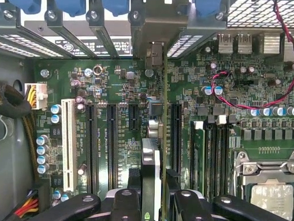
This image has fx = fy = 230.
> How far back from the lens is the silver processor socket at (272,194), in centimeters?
around 22.8 cm
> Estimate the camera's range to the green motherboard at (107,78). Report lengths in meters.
around 0.218 m
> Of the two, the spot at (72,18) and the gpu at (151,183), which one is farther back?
the gpu at (151,183)
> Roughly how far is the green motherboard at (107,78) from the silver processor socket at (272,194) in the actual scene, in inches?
around 7.8 in
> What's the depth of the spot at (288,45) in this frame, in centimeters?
around 19.5 cm
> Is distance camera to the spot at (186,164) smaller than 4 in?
no
